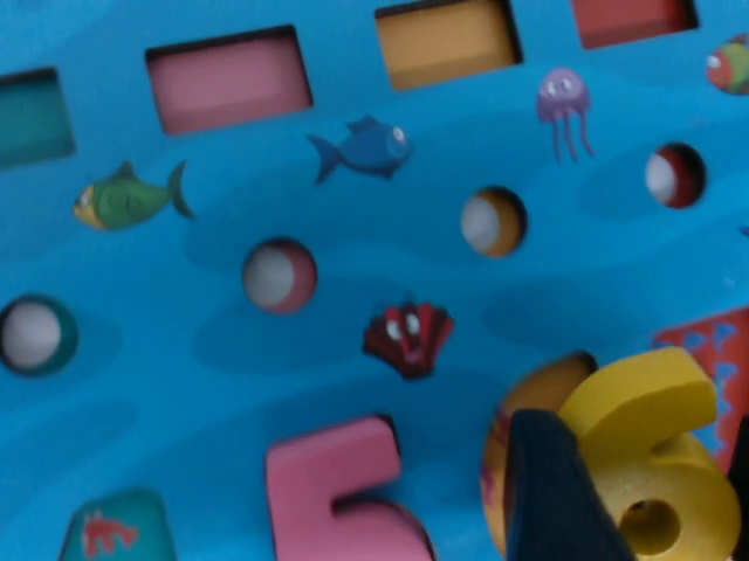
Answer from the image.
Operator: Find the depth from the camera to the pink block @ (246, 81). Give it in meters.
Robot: Roughly 0.128 m.
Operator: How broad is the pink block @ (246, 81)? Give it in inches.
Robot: 0.5 in, roughly.
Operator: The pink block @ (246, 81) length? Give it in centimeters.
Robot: I'd say 2.7 cm.
